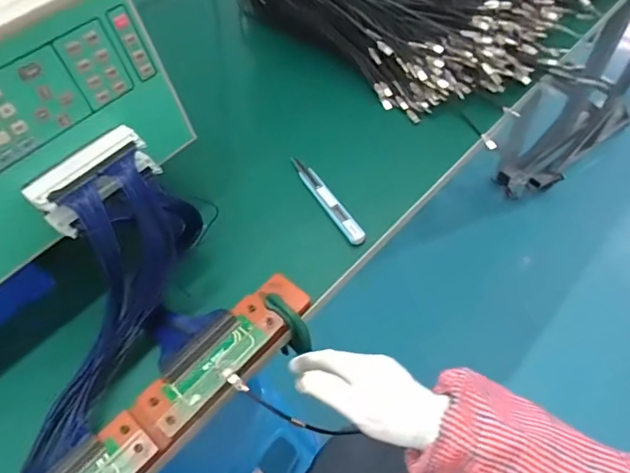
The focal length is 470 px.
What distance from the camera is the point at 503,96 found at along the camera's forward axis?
25.53 inches

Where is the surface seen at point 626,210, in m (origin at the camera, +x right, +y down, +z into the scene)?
(0.948, -0.080, 1.442)

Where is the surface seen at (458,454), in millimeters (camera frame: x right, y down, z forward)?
(107, 162, 354)

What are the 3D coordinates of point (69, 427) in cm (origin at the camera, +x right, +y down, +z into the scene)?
(-20.9, 16.3, 40.4)

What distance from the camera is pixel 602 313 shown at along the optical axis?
1570 millimetres

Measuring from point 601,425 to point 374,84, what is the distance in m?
1.556

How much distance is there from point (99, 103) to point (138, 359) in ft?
0.771

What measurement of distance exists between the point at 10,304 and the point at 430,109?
0.549 metres

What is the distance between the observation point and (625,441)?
1.549 m

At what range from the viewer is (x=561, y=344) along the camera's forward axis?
1.664m

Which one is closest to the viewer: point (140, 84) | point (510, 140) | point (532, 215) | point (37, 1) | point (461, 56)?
point (37, 1)

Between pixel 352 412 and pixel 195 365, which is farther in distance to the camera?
pixel 195 365

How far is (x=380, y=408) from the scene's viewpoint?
397mm

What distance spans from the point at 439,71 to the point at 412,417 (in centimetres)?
43.6

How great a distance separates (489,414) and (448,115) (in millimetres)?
405

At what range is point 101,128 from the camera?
42.7cm

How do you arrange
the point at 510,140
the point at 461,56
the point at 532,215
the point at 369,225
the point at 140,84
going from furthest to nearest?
the point at 532,215 > the point at 510,140 > the point at 369,225 > the point at 461,56 > the point at 140,84

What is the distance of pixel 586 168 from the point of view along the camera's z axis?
4.667ft

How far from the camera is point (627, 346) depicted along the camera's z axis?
1.513 metres

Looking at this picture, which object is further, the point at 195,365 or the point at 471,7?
the point at 471,7

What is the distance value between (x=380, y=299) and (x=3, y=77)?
164.0cm

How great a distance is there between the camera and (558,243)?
1.581 m
